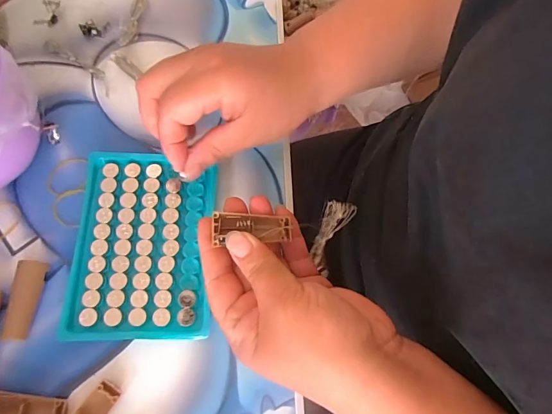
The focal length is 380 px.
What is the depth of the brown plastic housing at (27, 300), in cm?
24.8
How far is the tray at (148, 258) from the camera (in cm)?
26.3
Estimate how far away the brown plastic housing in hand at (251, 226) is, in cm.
23.7
